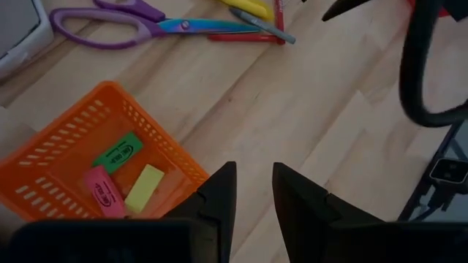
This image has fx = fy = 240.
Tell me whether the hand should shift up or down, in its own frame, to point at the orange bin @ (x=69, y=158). The gripper should go down.
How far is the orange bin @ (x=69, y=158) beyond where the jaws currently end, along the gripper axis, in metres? 0.104 metres in the pointing direction.
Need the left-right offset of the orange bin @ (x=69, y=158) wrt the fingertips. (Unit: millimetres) Close to 167 millimetres left.
